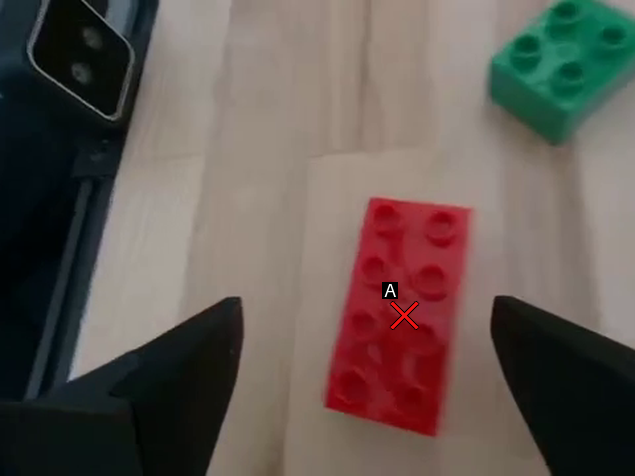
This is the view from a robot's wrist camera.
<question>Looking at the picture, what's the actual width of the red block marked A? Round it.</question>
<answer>Close to 3 centimeters.</answer>
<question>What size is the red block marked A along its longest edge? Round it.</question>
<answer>around 6 centimeters</answer>
